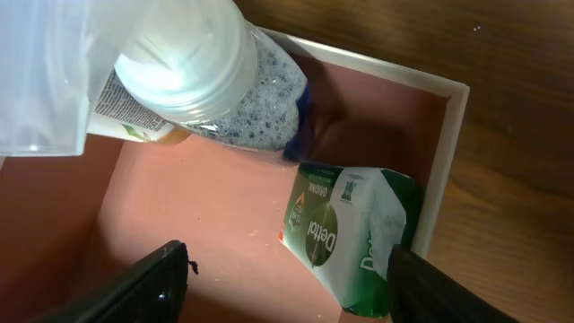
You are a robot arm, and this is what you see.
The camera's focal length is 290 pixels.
**Relative to where the hand is now, is the green packet at <353, 206> left or right?**
right

**For the green packet at <353, 206>, give the up-or-down offset from the gripper's boresight in the wrist image. Answer in millimeters. Use signs: + is up.**
+7

